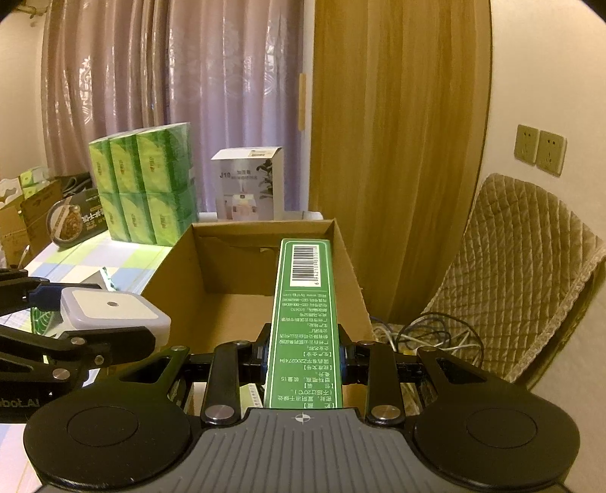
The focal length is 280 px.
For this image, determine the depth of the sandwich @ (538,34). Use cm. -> Not in frame
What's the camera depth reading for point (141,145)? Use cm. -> 47.0
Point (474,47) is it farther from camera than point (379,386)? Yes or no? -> Yes
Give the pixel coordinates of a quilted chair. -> (523,281)
